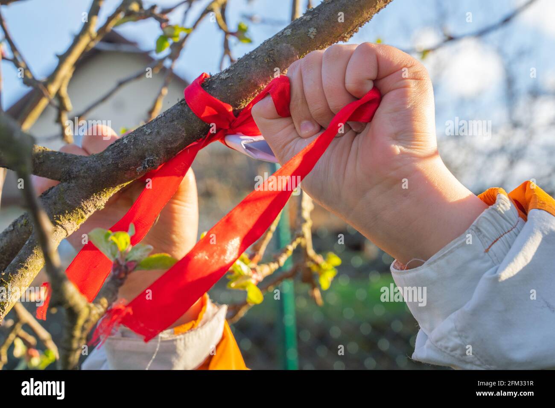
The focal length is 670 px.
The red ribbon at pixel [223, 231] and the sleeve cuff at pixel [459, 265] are 10 cm apart.
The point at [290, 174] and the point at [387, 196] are 5 cm apart.
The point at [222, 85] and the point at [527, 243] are 15 cm apart.
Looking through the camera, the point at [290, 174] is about 27 cm away.
